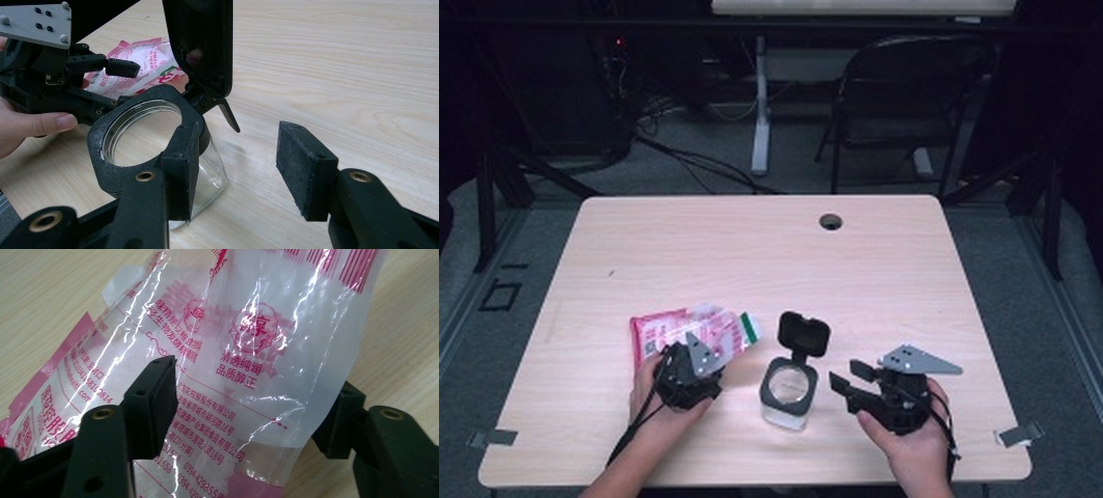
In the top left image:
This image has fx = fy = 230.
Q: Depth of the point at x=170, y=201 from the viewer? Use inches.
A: 2.9
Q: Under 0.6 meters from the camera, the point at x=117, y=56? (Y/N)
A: Y
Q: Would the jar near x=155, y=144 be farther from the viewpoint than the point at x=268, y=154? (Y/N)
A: Y
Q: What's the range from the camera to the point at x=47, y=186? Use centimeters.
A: 24.9
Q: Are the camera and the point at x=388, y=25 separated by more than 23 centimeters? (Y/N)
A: Y
